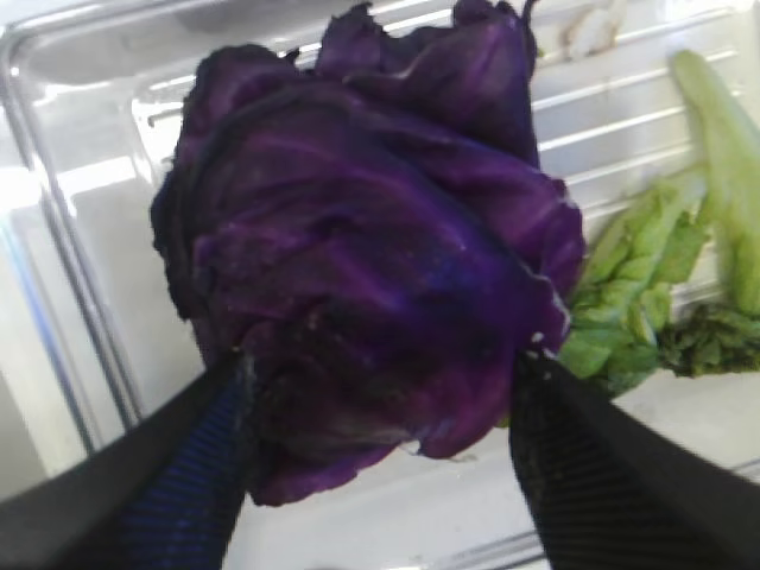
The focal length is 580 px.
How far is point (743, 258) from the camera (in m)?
0.165
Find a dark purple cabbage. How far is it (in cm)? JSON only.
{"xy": [367, 251], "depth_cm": 12.8}
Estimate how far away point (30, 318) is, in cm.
16.0
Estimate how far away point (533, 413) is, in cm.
10.5
